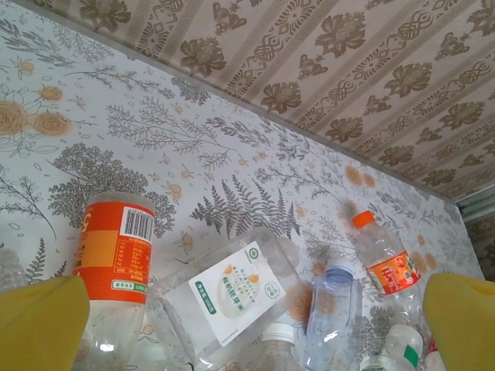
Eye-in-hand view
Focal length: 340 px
To pan the camera from the orange-labelled bottle at pixel column 113, row 248 toward the orange-capped bottle at pixel column 388, row 265, which way should it not turn, left or right? Left.
Is the sign of range_to(the white-labelled bottle at pixel column 234, row 291) minus range_to(the orange-capped bottle at pixel column 388, row 265) positive or negative? Negative.
After swapping the positions of the orange-capped bottle at pixel column 388, row 265 and the orange-labelled bottle at pixel column 113, row 248 in an editor, which side of the orange-capped bottle at pixel column 388, row 265 is the orange-labelled bottle at pixel column 113, row 248 on, right or left? Right.
If someone said the orange-capped bottle at pixel column 388, row 265 is nearer the camera than the orange-labelled bottle at pixel column 113, row 248, would they be right or wrong? Wrong.
